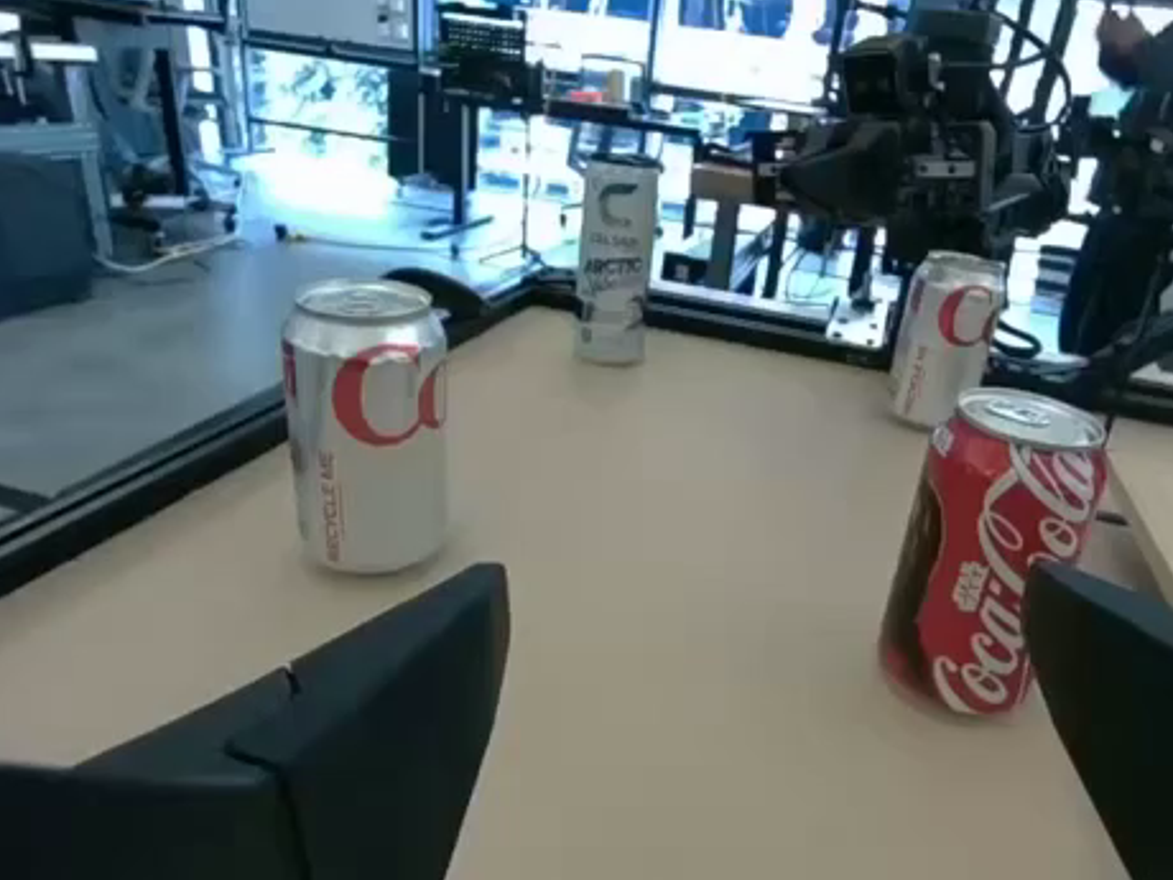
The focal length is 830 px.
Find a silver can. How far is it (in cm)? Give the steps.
Location: (623, 177)
Edges: (607, 364), (623, 158)
Span in pixels = √((623 - 607)² + (364 - 158)²) = 207 px
Actual span ≈ 15.7 cm
Depth = focal length · actual span / span in pixels = 830 · 15.7 / 207 = 63.0 cm
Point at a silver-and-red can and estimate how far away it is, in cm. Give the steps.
Location: (363, 337)
Edges: (363, 281), (368, 572)
Span in pixels = √((368 - 363)² + (572 - 281)²) = 291 px
Actual span ≈ 12.6 cm
Depth = focal length · actual span / span in pixels = 830 · 12.6 / 291 = 35.9 cm
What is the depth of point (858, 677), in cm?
33.6
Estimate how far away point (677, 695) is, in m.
0.309
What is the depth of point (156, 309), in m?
3.071
